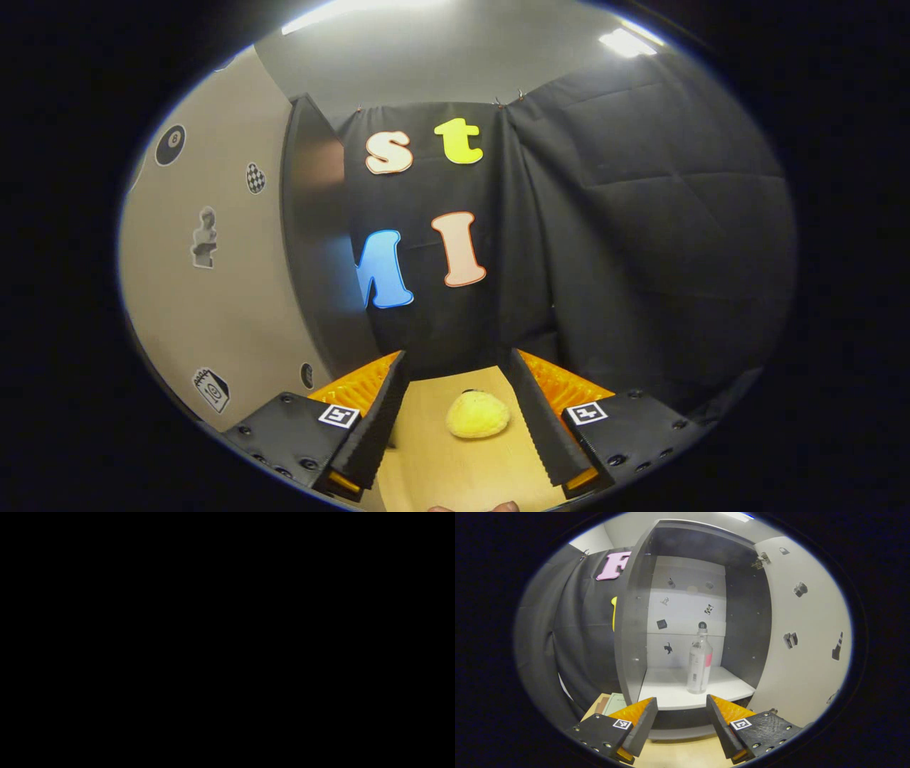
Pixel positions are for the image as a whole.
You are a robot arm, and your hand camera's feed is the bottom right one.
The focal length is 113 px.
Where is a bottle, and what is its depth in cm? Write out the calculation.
Pixel: (699, 663)
Opposite edges: (689, 659), (711, 661)
Apparent span = √((711 - 689)² + (661 - 659)²) = 22 px
Physical span ≈ 6.0 cm
Distance = focal length × physical span / apparent span = 113 × 6.0 / 22 = 30.8 cm
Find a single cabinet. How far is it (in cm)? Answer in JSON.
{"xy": [632, 629], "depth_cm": 23.7}
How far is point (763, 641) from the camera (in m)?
0.293
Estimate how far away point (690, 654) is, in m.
0.309
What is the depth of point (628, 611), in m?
0.188
